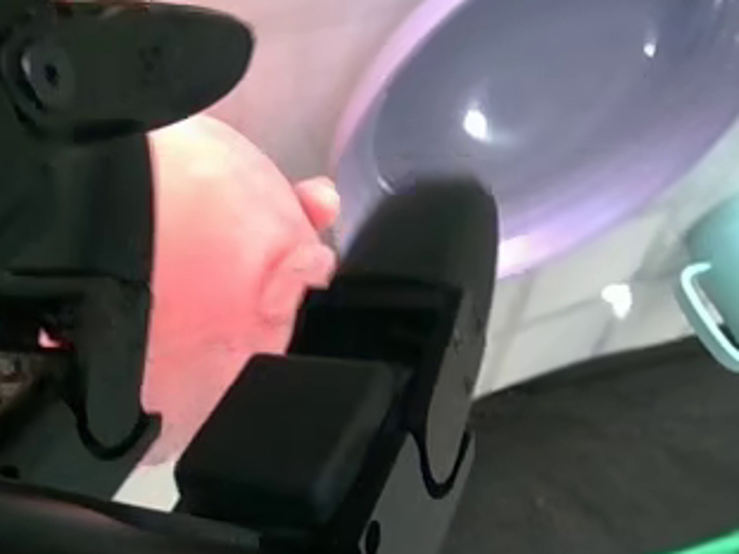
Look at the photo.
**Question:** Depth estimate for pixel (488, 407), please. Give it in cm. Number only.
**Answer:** 97.8

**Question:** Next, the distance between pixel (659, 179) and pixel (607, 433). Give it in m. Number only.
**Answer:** 0.606

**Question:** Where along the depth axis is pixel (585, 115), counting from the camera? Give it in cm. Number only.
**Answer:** 40.4

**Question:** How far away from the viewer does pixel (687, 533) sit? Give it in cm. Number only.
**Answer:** 94.6

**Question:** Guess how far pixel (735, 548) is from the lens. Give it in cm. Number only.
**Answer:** 101.5

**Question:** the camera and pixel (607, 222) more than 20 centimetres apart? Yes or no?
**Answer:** yes

